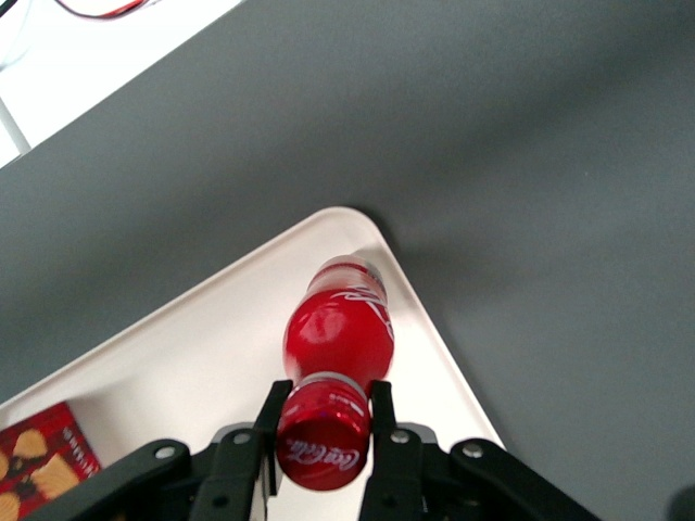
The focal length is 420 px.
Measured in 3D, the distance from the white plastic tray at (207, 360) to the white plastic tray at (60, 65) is 25.9cm.
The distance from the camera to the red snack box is 30.0cm.
